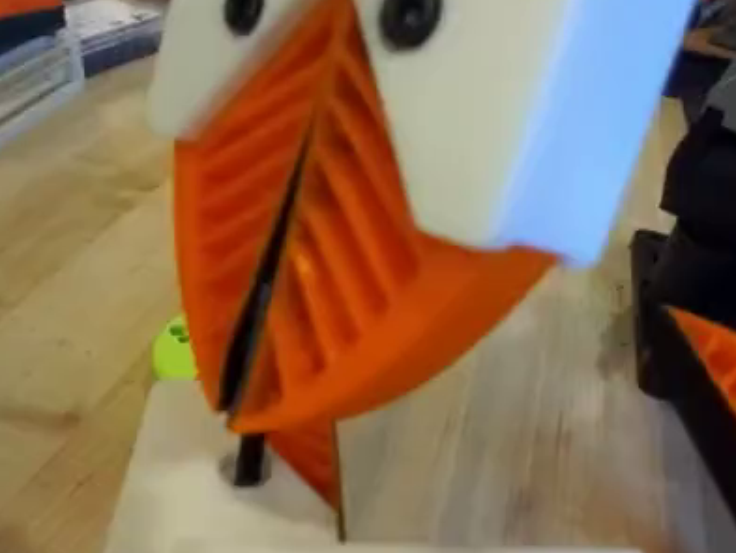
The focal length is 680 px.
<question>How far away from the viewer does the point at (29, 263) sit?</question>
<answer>45.3 cm</answer>
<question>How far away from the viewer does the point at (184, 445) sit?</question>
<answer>12.9 cm</answer>
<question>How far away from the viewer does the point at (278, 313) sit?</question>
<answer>13.4 cm</answer>
